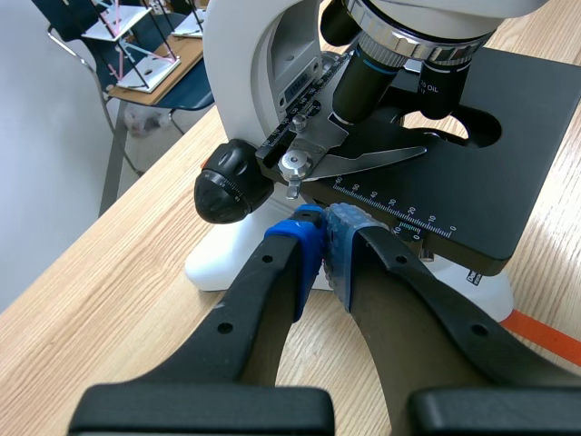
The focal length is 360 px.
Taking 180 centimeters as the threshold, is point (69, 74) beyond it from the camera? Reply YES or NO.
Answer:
NO
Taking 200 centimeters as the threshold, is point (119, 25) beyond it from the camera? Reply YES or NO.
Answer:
NO
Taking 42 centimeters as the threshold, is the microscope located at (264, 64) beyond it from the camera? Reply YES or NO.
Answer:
NO
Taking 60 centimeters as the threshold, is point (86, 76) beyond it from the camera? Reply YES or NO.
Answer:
YES
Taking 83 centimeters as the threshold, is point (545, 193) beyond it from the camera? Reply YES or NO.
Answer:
NO
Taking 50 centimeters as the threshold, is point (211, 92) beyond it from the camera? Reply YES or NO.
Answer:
YES
